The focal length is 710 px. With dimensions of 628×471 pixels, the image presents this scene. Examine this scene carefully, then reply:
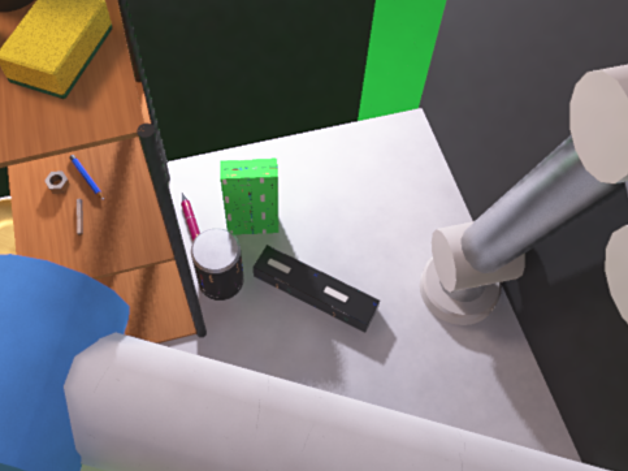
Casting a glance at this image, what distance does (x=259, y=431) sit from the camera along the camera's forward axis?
0.380m

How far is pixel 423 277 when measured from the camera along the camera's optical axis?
3.660ft

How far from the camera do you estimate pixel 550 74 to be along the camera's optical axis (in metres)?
0.866

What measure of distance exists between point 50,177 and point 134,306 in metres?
0.286

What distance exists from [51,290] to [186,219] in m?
0.799

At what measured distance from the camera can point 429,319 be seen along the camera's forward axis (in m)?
1.118

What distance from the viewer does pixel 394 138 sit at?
1.278 meters

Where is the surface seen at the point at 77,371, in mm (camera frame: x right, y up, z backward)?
(-125, -72, -370)

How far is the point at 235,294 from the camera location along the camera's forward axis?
1.118 m

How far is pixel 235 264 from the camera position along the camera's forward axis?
1037 mm

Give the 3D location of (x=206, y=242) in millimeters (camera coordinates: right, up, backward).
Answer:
(-159, -11, -1041)

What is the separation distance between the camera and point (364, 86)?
2.301 meters

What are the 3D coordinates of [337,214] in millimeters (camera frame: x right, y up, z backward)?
(38, 36, -1200)

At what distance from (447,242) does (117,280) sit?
0.514 m

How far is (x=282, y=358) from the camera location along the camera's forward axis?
1.078 meters
